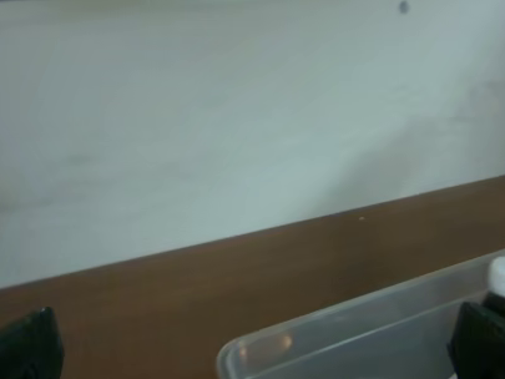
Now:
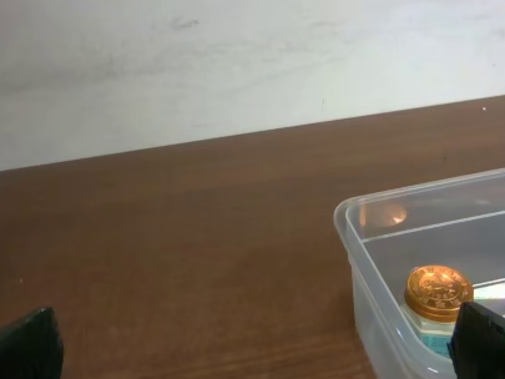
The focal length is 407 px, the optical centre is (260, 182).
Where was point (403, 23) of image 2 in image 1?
[285, 150]
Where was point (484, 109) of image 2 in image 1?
[361, 218]
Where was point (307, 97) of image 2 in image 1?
[205, 218]
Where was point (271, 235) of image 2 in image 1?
[170, 370]
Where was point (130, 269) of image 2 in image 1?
out of view
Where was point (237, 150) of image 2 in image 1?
[138, 275]
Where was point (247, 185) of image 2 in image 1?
[147, 314]
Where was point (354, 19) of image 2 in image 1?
[242, 148]
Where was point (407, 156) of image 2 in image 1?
[297, 271]
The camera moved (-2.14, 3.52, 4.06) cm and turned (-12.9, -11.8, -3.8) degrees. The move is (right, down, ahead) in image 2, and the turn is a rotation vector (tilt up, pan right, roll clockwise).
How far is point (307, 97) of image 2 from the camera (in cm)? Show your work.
Match in image 1: (205, 218)
Lens distortion: small
Without the rotation = (205, 218) rotated by (12.9, 11.8, 3.8) degrees = (290, 125)
Shift in y = 125 − 97 = 28 px
Pixels from centre = 125 − 182 = -57 px
Depth = (focal length × move down − pixels from centre × move ahead) ÷ shift = (407 × 3.52 − (-57) × 4.06) ÷ 28 = (1432.64 − (-231.42)) ÷ 28 = 1664.06 ÷ 28 = 59.4 cm
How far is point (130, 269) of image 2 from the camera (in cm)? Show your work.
Match in image 1: out of view, so can't triangulate
Depth ≈ 38.0 cm
